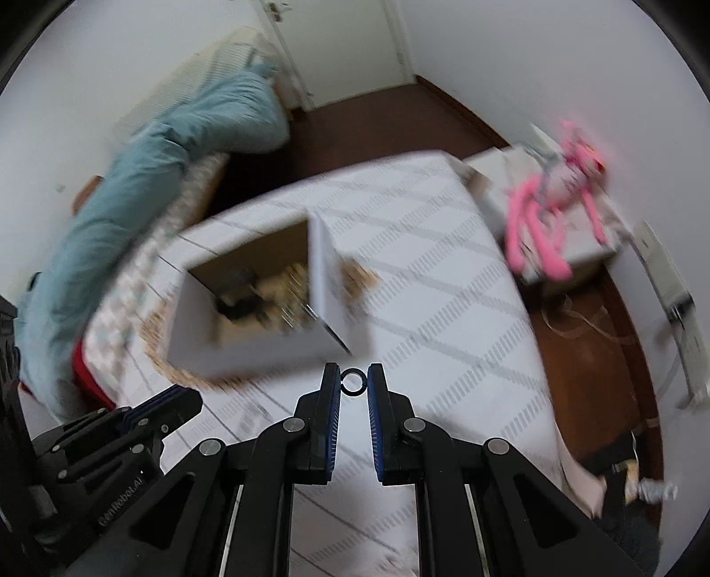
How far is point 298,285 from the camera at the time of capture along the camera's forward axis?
0.970 ft

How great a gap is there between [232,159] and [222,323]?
0.962 m

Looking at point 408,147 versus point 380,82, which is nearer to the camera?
point 408,147

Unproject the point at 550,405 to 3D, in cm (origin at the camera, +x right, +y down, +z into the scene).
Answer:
(16.3, 8.6, 17.2)

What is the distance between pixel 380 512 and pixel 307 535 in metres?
0.071

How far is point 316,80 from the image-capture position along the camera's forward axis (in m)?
1.594

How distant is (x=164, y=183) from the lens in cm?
52.1

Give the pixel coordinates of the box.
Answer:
(328, 284)

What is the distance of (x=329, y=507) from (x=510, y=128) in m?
1.240

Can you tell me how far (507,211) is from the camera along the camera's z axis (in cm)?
56.0

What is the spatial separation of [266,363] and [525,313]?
25.1cm

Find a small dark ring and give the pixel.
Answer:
(353, 382)

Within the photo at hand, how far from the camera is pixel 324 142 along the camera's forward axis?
1.427 meters

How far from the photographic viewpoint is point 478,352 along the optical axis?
21.3 cm

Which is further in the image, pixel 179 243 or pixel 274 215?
pixel 179 243

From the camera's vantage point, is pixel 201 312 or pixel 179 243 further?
pixel 179 243

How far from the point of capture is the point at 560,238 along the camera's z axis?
0.489 meters

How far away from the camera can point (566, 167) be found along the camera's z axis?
461 millimetres

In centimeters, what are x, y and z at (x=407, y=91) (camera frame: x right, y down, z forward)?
(41.1, -159.2, 159.6)
